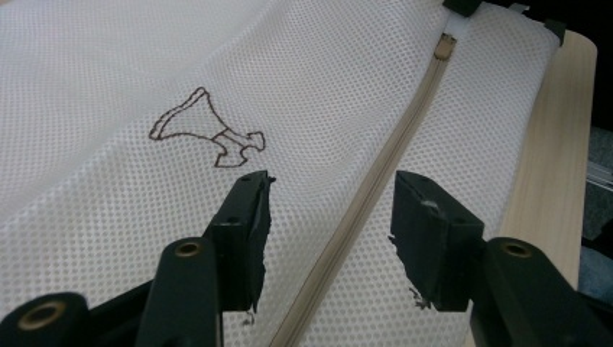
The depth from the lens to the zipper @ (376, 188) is 0.201 m.
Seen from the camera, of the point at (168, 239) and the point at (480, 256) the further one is the point at (168, 239).
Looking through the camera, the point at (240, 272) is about 0.073 m away.
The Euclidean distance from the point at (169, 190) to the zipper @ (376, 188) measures 0.130 m.
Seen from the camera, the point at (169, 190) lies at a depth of 0.195 m.
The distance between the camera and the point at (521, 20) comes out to 0.234 m.
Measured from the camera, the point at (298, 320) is 0.161 m away.
